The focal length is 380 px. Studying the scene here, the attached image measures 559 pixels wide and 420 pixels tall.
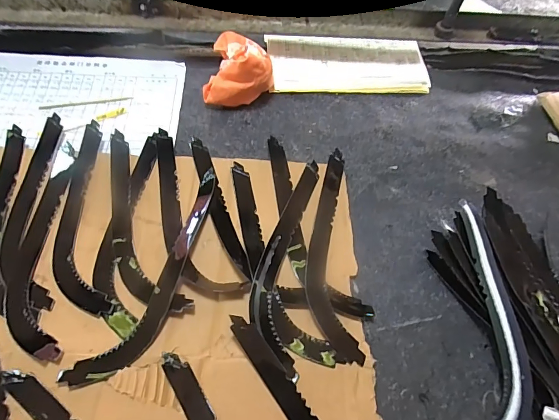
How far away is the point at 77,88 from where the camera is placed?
0.469 meters

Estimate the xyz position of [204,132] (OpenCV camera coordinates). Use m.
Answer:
(-0.086, -0.089, 0.440)

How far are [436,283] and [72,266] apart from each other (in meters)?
0.331

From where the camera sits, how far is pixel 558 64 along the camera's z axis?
549 mm

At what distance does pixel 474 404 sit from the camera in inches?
11.74

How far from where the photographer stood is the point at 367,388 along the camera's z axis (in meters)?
0.295

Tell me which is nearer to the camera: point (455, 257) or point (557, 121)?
point (455, 257)

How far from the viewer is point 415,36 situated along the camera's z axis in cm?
49.6

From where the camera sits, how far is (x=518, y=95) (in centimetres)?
50.2

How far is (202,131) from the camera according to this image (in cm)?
44.2

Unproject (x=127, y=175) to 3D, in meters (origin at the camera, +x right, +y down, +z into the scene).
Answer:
(-0.156, -0.035, 0.390)

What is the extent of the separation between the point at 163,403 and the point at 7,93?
0.408 meters

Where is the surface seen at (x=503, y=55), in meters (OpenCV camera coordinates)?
(0.323, -0.222, 0.546)

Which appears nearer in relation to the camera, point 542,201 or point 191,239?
point 191,239

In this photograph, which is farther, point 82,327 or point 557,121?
point 557,121

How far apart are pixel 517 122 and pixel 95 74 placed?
53.3cm

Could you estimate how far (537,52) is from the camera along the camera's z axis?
0.559 meters

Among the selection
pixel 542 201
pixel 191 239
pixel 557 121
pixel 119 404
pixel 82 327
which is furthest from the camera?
pixel 557 121

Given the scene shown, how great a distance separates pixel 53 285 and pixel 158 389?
13.3 cm

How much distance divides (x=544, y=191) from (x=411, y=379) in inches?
10.32

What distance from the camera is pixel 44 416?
0.909ft

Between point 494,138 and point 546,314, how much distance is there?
22.6 cm

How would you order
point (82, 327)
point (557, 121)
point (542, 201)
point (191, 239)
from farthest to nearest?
point (557, 121), point (542, 201), point (191, 239), point (82, 327)
